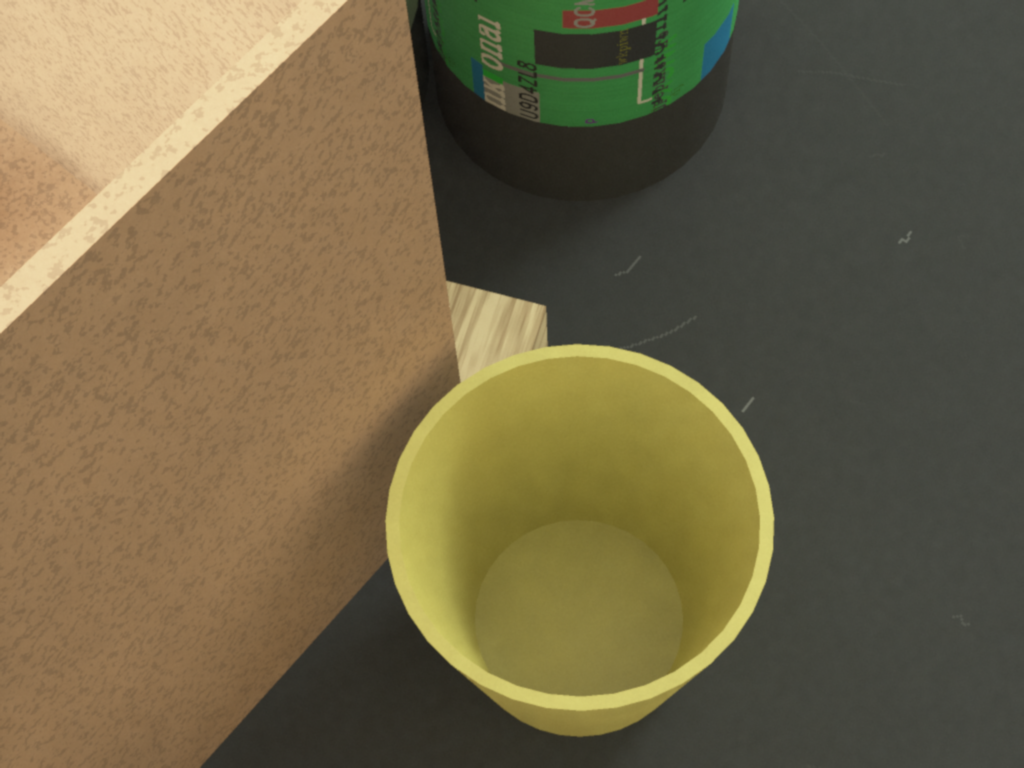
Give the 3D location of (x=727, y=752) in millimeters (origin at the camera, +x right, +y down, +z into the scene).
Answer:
(55, 93, 447)

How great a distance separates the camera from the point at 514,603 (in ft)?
1.511

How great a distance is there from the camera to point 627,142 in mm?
489

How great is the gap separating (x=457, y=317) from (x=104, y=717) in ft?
0.480

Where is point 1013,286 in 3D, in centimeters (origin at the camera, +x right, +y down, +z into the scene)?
(14.2, -2.8, 49.8)

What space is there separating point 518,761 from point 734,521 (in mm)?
90

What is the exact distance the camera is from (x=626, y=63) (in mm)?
454

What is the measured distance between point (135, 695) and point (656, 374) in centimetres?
13.6

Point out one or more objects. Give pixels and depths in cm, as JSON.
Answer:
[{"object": "cup", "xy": [579, 533], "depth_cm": 46.8}]

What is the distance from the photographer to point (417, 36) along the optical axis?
1.654 ft

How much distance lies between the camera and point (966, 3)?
0.539 meters

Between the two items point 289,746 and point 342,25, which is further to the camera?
point 289,746

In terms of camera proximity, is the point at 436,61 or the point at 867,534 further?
the point at 436,61

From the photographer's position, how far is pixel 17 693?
13.16 inches

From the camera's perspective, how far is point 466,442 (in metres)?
0.417

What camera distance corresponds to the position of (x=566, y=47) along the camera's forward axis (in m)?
0.445

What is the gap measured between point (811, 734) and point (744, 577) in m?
0.076
